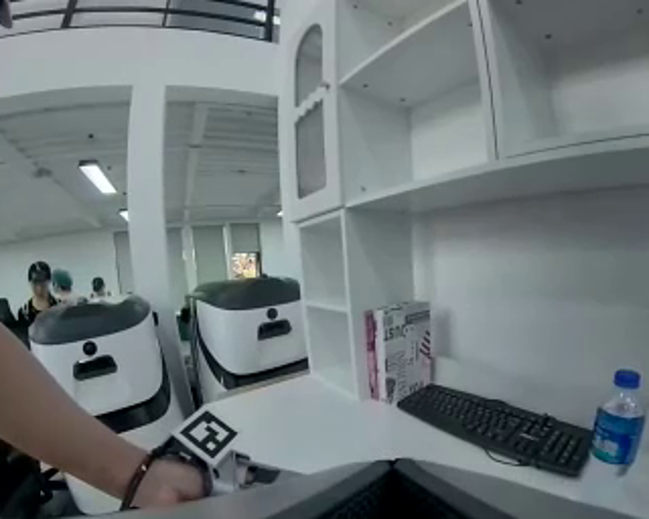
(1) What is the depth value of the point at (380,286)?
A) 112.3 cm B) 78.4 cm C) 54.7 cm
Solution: B)
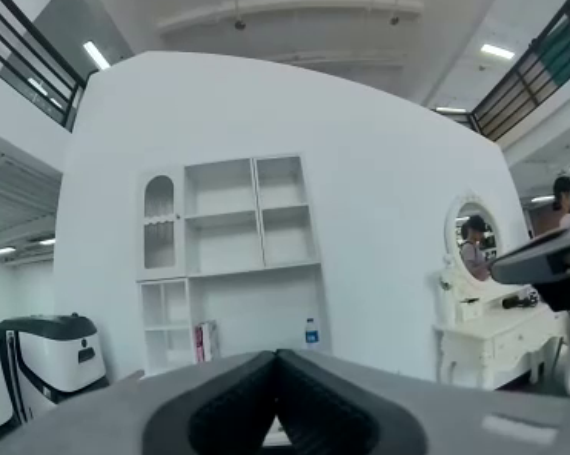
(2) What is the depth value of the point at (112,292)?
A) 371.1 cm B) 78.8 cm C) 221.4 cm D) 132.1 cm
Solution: D)
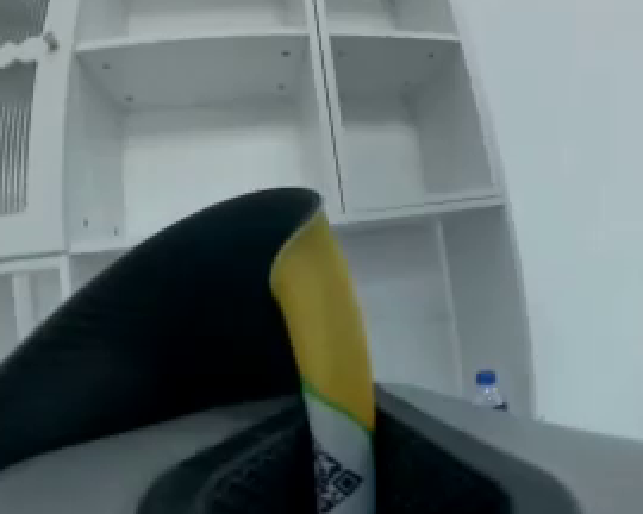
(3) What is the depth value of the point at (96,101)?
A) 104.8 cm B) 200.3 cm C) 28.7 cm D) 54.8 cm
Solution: D)
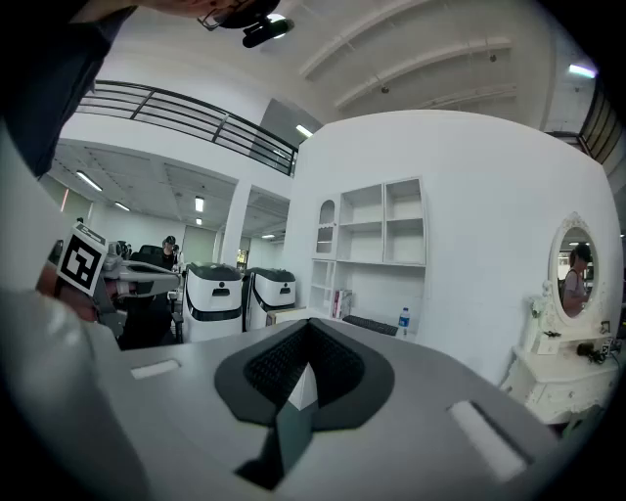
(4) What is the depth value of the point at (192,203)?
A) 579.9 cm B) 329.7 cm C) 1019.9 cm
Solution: B)
